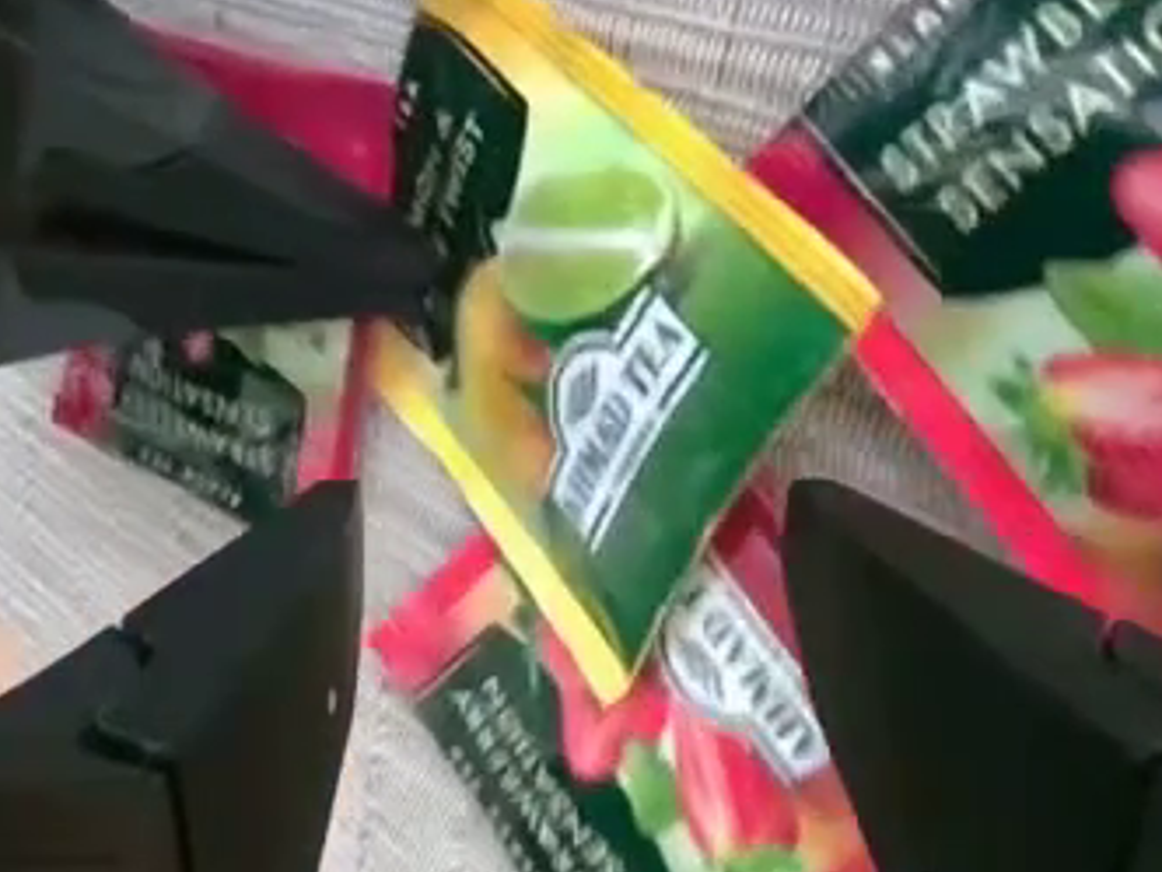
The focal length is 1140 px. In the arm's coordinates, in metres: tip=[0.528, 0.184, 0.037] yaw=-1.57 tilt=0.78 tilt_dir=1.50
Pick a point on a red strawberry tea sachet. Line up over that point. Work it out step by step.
Red strawberry tea sachet: at (663, 800)
Going straight down, the gripper lands at: (737, 444)
Gap right in the picture: about -0.008 m
Gap up in the picture: about -0.053 m
Picture right, in the arm's axes = (cos(yaw), sin(yaw)) = (cos(-1.57), sin(-1.57)) = (0.001, -1.000)
Picture up, in the arm's axes = (-sin(yaw), cos(yaw)) = (1.000, 0.001)
Move = gap right * picture right + gap up * picture up = -0.008 * (0.001, -1.000) + (-0.053) * (1.000, 0.001) = (-0.053, 0.008) m
New position = tip + move = (0.528, 0.184) + (-0.053, 0.008) = (0.475, 0.192) m
Length of the move = sqrt((-0.053)^2 + 0.008^2) = 0.054 m
Already lined up (within 0.02 m)? 0.054 >= 0.02, so no
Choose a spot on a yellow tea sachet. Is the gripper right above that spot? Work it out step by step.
Yellow tea sachet: at (649, 306)
Going straight down, the gripper lands at: (737, 444)
Gap right in the picture: about -0.014 m
Gap up in the picture: about 0.013 m
Picture right, in the arm's axes = (cos(yaw), sin(yaw)) = (cos(-1.57), sin(-1.57)) = (0.001, -1.000)
Picture up, in the arm's axes = (-sin(yaw), cos(yaw)) = (1.000, 0.001)
Move = gap right * picture right + gap up * picture up = -0.014 * (0.001, -1.000) + 0.013 * (1.000, 0.001) = (0.013, 0.014) m
New position = tip + move = (0.528, 0.184) + (0.013, 0.014) = (0.541, 0.198) m
Length of the move = sqrt(0.013^2 + 0.014^2) = 0.019 m
Lined up (within 0.02 m)? 0.019 < 0.02, so yes
